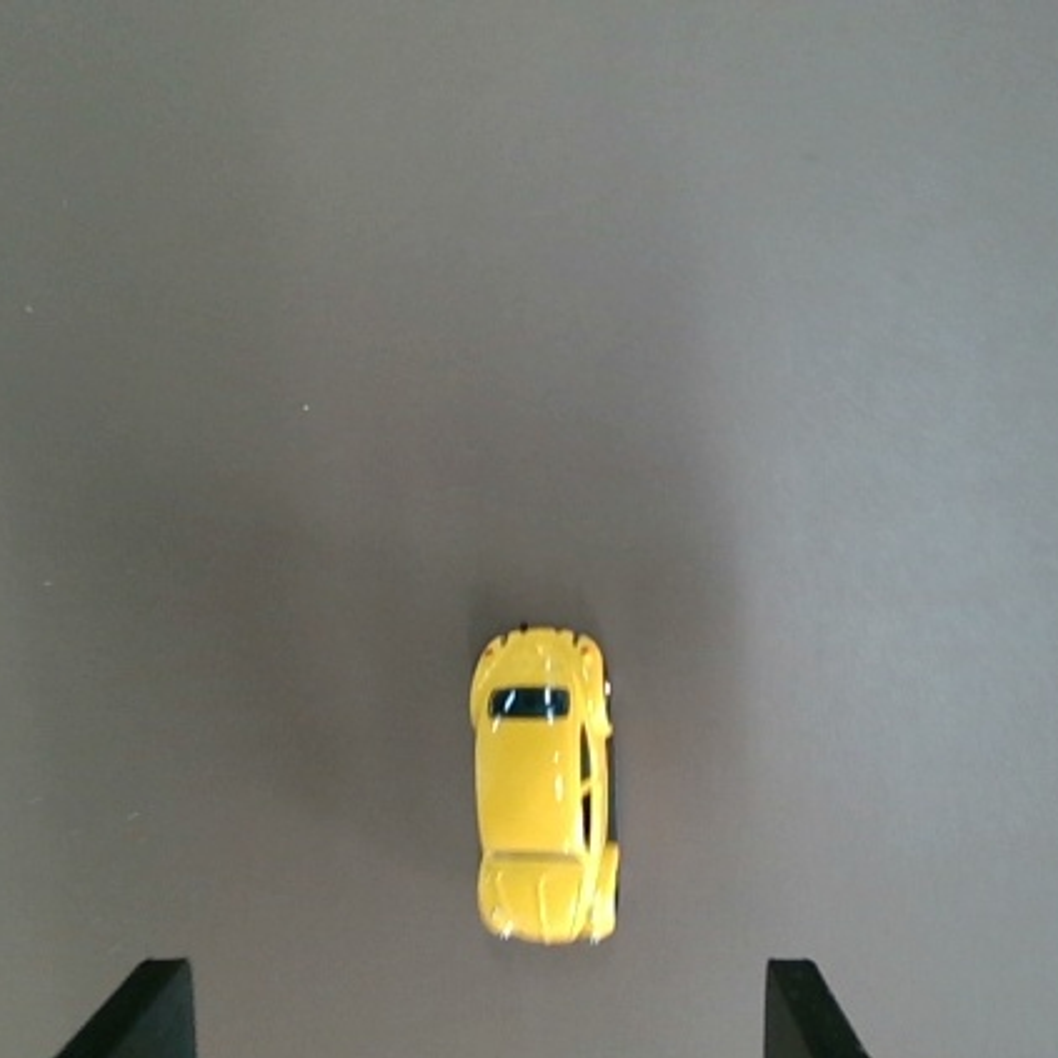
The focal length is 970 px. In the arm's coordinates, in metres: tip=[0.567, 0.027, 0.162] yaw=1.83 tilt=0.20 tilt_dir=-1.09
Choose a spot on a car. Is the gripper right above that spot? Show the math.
Car: at (546, 816)
Going straight down, the gripper lands at: (607, 737)
Error right in the picture: about -0.016 m
Error up in the picture: about -0.021 m
Picture right, in the arm's axes = (cos(yaw), sin(yaw)) = (cos(1.83), sin(1.83)) = (-0.256, 0.967)
Picture up, in the arm's axes = (-sin(yaw), cos(yaw)) = (-0.967, -0.256)
Move = error right * picture right + error up * picture up = -0.016 * (-0.256, 0.967) + (-0.021) * (-0.967, -0.256) = (0.024, -0.010) m
New position = tip + move = (0.567, 0.027) + (0.024, -0.010) = (0.591, 0.017) m
Length of the move = sqrt(0.024^2 + (-0.010)^2) = 0.026 m
Lined up (within 0.02 m)? 0.026 >= 0.02, so no
